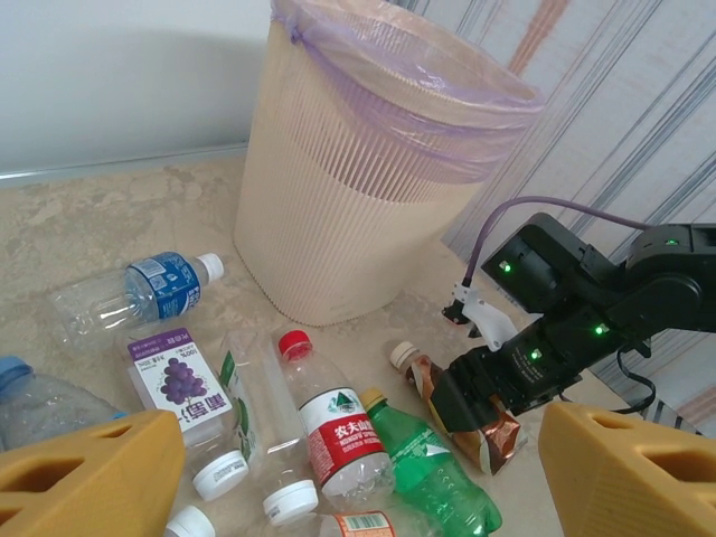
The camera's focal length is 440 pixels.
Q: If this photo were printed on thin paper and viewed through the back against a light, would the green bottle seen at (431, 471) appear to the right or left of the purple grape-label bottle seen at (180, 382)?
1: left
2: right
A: 1
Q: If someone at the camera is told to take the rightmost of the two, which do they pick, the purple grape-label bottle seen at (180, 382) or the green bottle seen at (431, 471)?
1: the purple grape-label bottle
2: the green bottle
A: 2
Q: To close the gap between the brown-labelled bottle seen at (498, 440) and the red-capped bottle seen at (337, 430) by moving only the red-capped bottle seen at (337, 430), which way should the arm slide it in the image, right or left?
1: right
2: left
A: 1
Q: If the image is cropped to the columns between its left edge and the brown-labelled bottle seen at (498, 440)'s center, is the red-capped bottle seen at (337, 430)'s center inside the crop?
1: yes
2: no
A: 1
